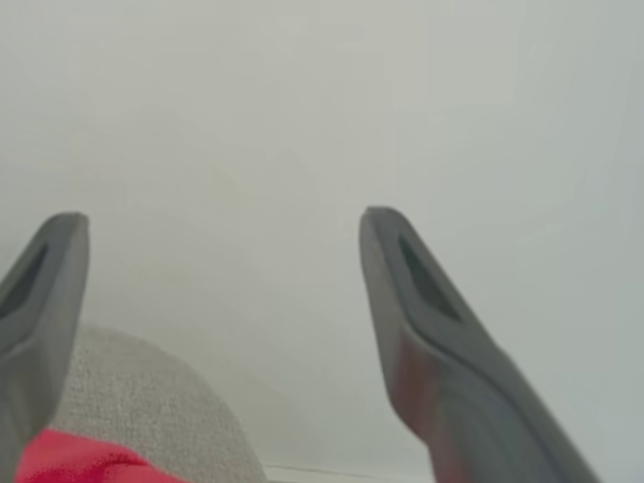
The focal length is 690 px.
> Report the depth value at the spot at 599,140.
44.7 centimetres.
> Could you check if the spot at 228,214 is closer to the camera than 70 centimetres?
Yes.
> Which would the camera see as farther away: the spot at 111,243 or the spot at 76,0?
The spot at 111,243.
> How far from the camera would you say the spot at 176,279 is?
40.5 centimetres.
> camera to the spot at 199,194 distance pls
37.3 centimetres.
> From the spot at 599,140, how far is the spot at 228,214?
24.1 centimetres.
